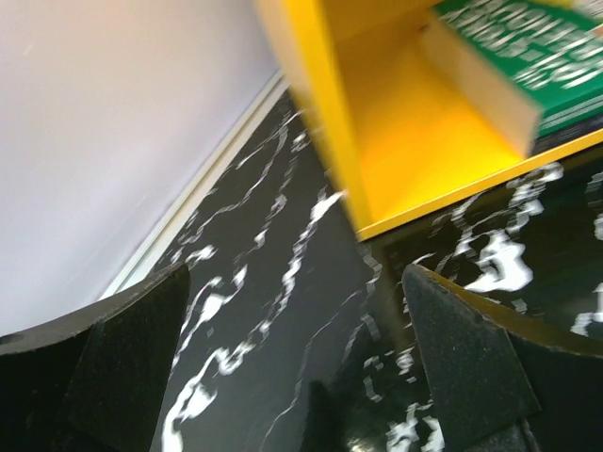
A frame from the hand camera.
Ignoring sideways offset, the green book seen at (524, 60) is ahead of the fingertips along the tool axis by 5 inches.
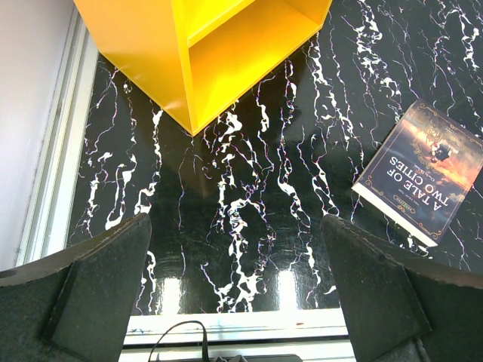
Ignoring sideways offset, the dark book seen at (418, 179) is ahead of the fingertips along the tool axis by 9 inches.
